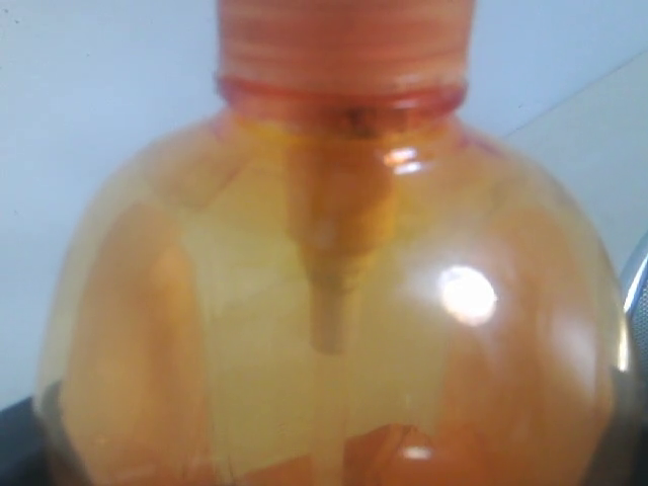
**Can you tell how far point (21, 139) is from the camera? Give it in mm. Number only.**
371

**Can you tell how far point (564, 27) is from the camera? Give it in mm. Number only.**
360

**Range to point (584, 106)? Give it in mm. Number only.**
375

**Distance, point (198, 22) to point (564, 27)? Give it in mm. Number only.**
257

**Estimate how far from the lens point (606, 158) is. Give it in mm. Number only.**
325

